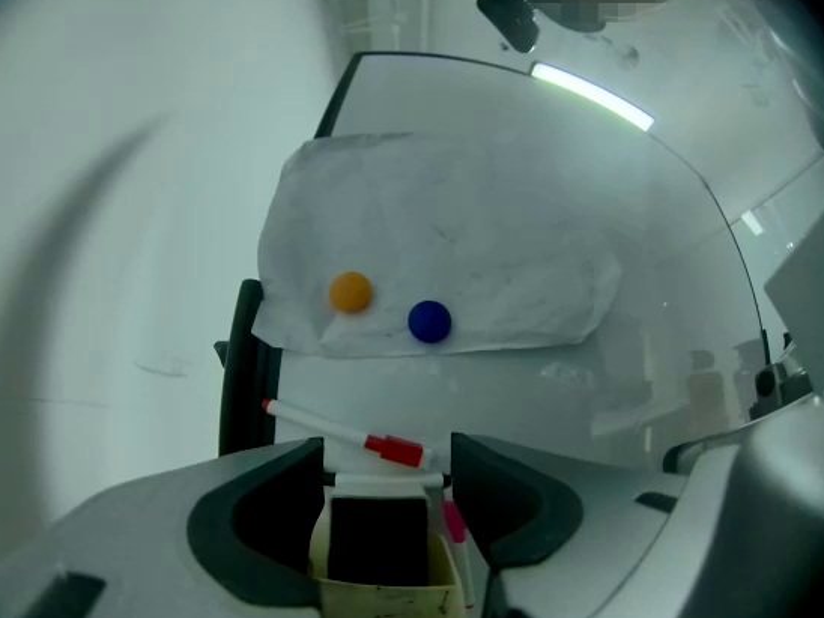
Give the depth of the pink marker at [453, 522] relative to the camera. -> 116 millimetres
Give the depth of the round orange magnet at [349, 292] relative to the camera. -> 157 millimetres
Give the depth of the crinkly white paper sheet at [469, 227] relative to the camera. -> 165 millimetres
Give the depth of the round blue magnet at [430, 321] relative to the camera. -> 148 millimetres
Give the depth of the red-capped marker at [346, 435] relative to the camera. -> 138 millimetres
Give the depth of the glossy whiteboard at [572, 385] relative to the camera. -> 143 millimetres
